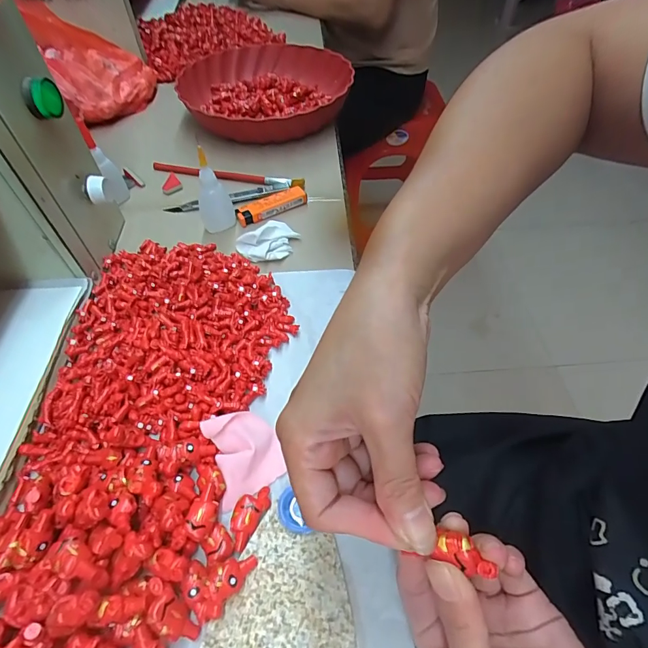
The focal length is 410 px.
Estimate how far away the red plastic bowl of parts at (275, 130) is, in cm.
57.8
